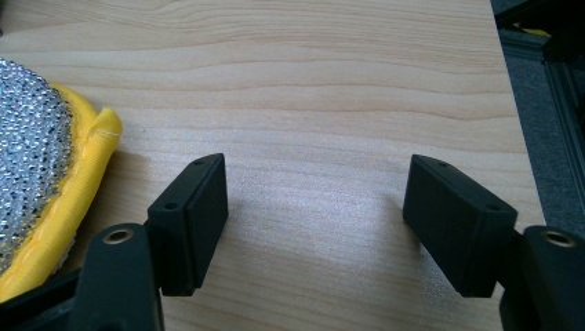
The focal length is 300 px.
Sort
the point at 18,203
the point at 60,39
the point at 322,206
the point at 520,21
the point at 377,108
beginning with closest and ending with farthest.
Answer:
the point at 18,203, the point at 322,206, the point at 377,108, the point at 60,39, the point at 520,21

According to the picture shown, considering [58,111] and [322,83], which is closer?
[58,111]

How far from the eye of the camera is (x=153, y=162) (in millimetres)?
117

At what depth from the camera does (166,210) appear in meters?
0.062

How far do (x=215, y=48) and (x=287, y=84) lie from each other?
4.3 centimetres

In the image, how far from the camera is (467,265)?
0.066m

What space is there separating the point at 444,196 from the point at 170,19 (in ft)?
0.516

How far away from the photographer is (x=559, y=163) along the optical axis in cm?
71.6

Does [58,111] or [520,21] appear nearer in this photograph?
[58,111]

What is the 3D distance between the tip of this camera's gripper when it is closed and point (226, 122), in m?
0.046

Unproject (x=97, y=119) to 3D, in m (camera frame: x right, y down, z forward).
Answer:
(-0.067, -0.016, 0.102)

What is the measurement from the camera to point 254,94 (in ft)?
0.437

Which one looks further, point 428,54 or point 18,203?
point 428,54

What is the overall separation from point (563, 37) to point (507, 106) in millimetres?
1007

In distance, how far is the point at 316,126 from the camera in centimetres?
12.5

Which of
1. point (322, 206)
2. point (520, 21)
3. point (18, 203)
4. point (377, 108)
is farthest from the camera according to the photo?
point (520, 21)

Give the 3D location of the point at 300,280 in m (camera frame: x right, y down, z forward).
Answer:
(0.003, 0.037, 0.097)

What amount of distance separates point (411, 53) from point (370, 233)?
0.309 ft

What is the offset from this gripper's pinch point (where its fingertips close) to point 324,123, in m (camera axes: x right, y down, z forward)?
(0.005, -0.024, 0.013)

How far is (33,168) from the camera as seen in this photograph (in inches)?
3.32

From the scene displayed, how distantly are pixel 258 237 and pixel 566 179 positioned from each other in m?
0.880

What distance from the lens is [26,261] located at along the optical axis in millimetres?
75

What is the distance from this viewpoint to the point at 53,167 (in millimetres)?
85

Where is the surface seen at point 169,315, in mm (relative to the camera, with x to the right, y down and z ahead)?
(-38, 46, 92)

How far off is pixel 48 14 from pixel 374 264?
0.204 meters

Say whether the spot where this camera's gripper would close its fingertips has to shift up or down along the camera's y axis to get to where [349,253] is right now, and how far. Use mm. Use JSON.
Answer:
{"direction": "down", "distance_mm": 23}

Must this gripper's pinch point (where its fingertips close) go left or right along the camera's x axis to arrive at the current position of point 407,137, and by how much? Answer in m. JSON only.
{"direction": "right", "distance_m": 0.038}
